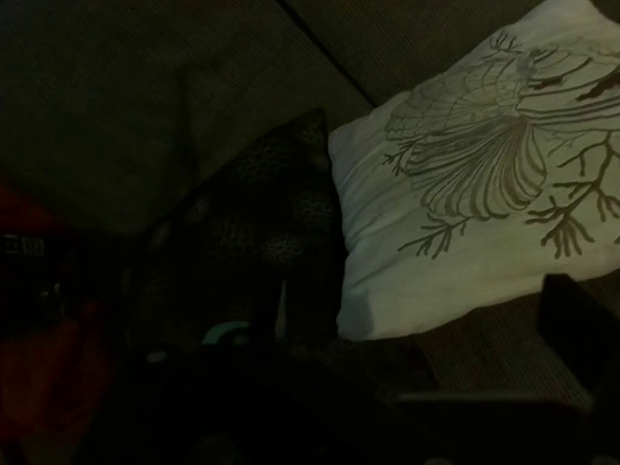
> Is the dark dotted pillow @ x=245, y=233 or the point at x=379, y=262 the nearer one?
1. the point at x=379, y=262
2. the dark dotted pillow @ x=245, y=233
1
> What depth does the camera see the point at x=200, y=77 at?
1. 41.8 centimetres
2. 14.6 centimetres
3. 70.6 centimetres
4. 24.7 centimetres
3
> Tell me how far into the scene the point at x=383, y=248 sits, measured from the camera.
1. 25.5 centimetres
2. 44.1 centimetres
2
